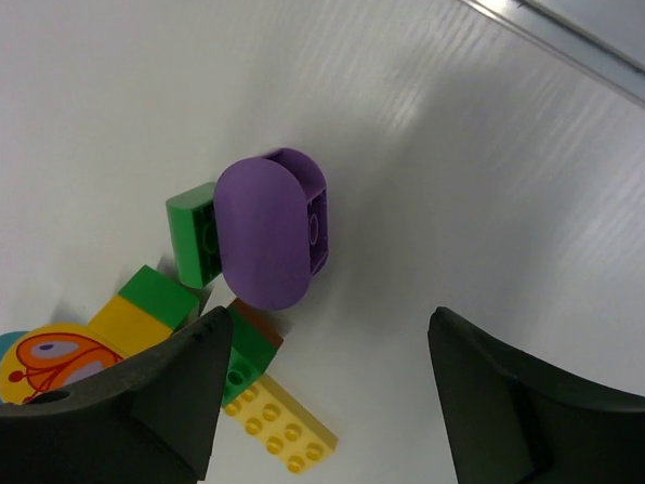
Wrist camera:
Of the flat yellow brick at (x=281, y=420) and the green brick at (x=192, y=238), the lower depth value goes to the green brick.
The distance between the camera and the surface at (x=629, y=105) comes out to 0.148 m.
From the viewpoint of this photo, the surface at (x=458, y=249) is 0.180 m away.
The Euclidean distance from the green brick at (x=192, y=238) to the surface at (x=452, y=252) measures 0.107 m.
